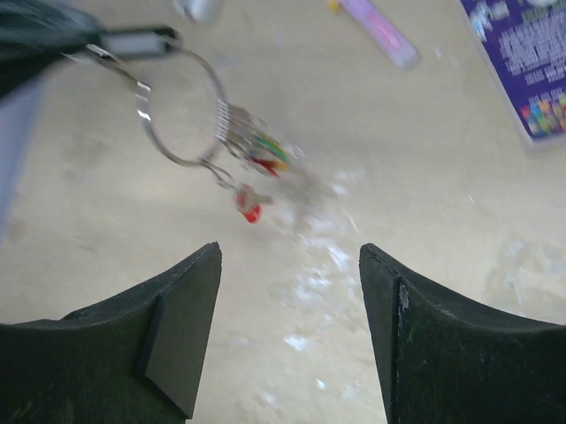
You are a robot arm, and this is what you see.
Say the depth of the surface at x=404, y=271.
(a) 158 mm (b) 77 mm (c) 110 mm
-> (c) 110 mm
the surface at x=388, y=75 or the surface at x=37, y=274 nearer to camera
(a) the surface at x=388, y=75 (b) the surface at x=37, y=274
-> (a) the surface at x=388, y=75
For this image, determine the depth of the surface at x=160, y=130.
(a) 176 mm (b) 291 mm (c) 107 mm (d) 481 mm
-> (d) 481 mm
Depth estimate for the surface at x=3, y=143, please.
(a) 575 mm (b) 4215 mm (c) 1117 mm (d) 2169 mm
-> (a) 575 mm
I wonder if the surface at x=355, y=34 is further away from the camera than the surface at x=29, y=261.
(a) Yes (b) No
-> (b) No
What's the as-the-crow-flies distance from the surface at x=29, y=261 to the surface at x=355, y=34?
(a) 212 mm (b) 351 mm (c) 580 mm (d) 959 mm
-> (c) 580 mm
